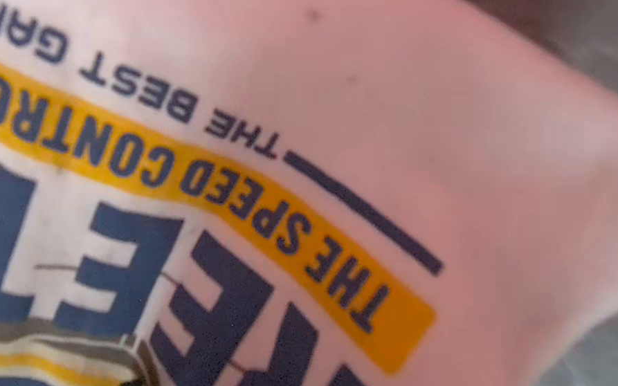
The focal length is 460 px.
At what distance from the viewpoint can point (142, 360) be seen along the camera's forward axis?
97mm

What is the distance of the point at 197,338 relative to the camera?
0.305 feet

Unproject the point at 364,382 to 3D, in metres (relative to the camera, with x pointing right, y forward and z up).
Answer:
(0.009, 0.086, -0.030)

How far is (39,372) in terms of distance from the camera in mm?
99

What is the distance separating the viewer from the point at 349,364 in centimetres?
8.6

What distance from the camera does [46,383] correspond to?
0.099 metres

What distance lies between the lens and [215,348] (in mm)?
92

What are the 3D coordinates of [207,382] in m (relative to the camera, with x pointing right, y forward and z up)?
(-0.020, 0.092, -0.034)

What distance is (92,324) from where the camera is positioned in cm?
9.6

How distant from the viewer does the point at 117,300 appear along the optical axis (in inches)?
3.72

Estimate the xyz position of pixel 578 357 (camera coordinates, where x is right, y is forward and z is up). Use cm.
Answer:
(5.5, 10.9, -3.1)

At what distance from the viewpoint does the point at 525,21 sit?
0.321 ft
